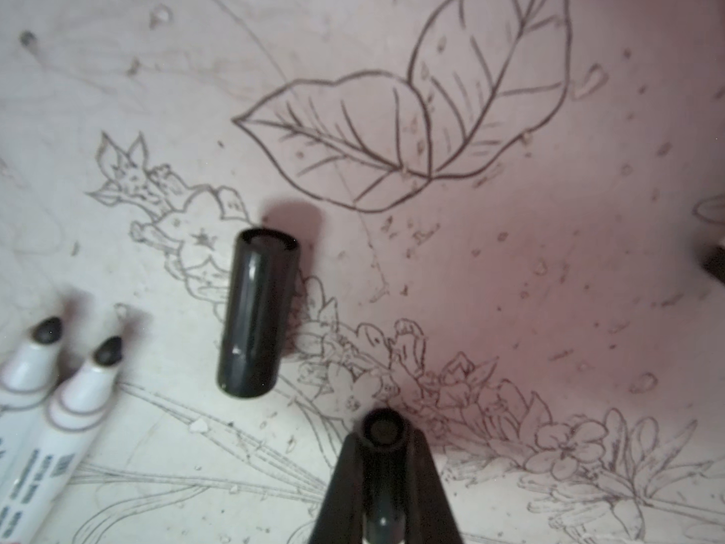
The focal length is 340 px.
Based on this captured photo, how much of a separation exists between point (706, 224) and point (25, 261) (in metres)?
0.154

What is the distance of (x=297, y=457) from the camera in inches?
4.04

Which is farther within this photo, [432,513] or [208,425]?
[208,425]

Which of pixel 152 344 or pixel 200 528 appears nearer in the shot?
pixel 152 344

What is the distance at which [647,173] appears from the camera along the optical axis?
0.065 metres

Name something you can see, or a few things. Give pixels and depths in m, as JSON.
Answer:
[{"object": "gripped cap", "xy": [382, 491], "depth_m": 0.088}]

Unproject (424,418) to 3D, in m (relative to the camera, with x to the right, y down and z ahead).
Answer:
(0.017, 0.038, 0.093)

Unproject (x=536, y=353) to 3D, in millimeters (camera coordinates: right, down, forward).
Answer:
(44, 19, 83)

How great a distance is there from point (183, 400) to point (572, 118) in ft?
0.375

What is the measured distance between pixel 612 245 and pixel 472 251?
3.0 centimetres

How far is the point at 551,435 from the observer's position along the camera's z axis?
0.302 feet

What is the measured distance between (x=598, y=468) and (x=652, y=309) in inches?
1.91

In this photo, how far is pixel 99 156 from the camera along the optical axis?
0.241 ft

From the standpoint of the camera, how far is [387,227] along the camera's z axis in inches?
2.91

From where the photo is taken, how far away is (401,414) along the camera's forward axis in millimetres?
93

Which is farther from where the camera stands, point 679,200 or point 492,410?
point 492,410

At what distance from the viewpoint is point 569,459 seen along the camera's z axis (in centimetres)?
9.5

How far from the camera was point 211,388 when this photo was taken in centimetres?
9.5
